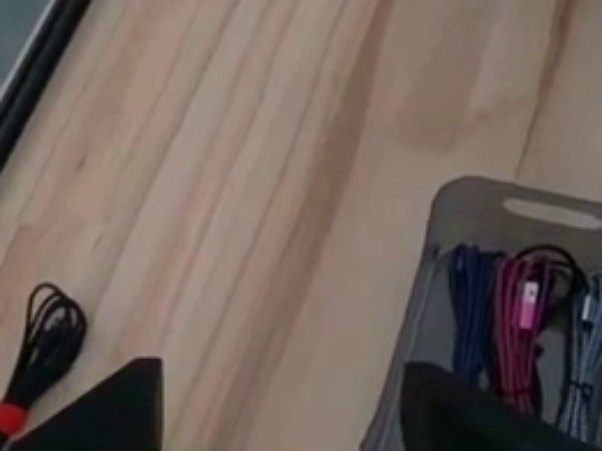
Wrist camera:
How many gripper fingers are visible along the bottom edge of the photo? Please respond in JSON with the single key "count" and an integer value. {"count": 2}
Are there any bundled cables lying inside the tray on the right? Yes, there are.
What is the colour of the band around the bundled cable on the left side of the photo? Red
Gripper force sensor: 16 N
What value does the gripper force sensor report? 16 N
Does pixel <448, 244> appear deeper in the image than pixel <193, 65>? No
